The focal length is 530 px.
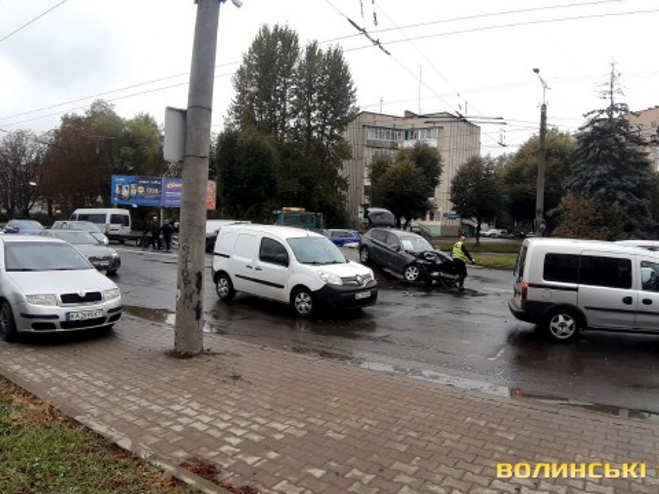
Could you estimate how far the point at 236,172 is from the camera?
1638 inches

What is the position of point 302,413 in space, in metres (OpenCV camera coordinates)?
(-0.25, 1.60, 5.12)

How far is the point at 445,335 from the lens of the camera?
31.9 feet

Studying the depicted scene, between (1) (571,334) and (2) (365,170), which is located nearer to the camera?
(1) (571,334)

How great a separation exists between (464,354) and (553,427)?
3350 millimetres

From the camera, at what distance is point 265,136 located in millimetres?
44899

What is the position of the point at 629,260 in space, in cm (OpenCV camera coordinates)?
(521, 23, 904)

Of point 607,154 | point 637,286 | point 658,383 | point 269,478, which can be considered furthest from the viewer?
point 607,154

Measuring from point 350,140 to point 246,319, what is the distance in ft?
198

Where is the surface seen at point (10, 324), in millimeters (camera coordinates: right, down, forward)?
(-4651, 1132, 7950)

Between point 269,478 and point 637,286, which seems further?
point 637,286

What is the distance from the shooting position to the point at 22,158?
65494 mm

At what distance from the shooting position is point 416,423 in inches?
195

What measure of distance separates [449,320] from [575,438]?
6.49m

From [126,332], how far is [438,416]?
5715 millimetres

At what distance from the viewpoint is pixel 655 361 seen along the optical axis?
8112mm

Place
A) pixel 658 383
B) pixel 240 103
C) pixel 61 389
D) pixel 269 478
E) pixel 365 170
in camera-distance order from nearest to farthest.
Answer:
pixel 269 478, pixel 61 389, pixel 658 383, pixel 240 103, pixel 365 170

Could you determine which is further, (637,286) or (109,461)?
(637,286)

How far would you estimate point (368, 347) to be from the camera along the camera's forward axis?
8669 mm

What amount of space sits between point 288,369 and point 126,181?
138 feet

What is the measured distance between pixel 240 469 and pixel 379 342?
533 cm

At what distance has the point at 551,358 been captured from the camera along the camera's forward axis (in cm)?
818

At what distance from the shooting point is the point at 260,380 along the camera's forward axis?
20.2 feet
